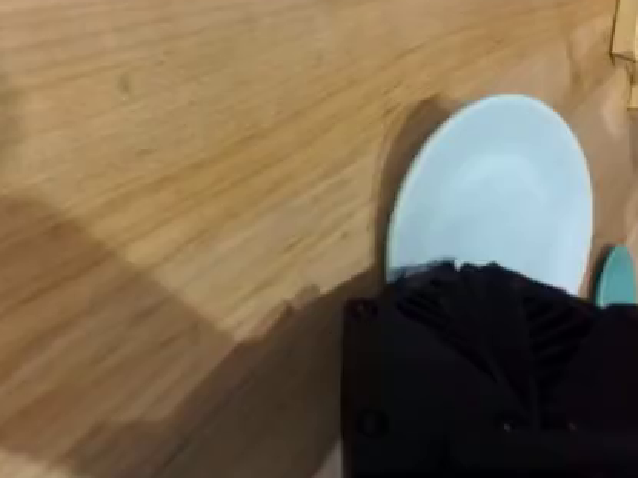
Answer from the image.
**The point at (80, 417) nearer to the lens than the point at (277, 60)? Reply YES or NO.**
YES

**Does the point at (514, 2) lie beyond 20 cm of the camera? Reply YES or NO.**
YES

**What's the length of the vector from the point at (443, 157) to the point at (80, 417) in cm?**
14.3 cm

